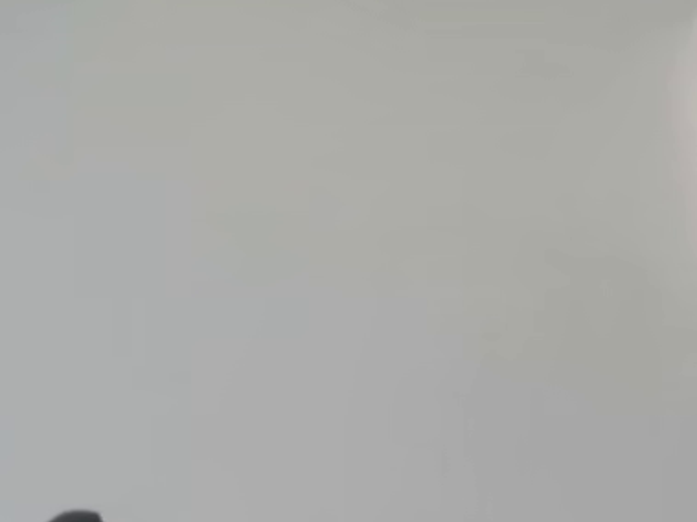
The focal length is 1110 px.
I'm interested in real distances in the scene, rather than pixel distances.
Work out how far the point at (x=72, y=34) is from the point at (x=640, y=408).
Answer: Estimated: 13.4 in.
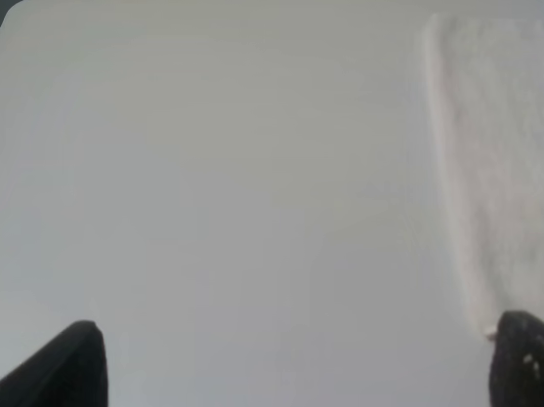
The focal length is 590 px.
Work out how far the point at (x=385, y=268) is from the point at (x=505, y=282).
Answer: Estimated: 3.3 in.
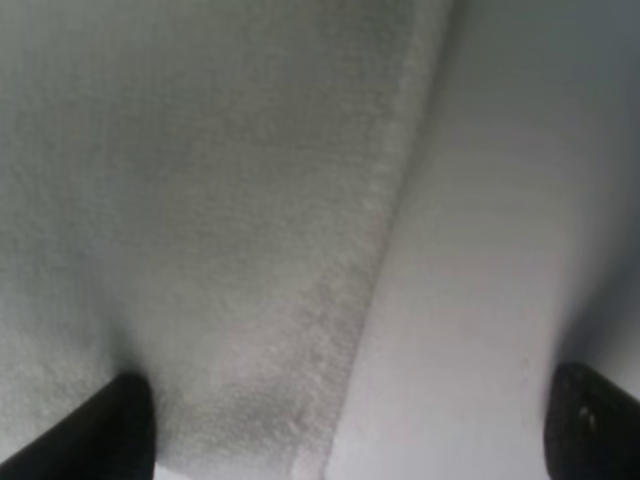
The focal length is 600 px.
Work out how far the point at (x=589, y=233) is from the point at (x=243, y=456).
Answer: Estimated: 3.0 in.
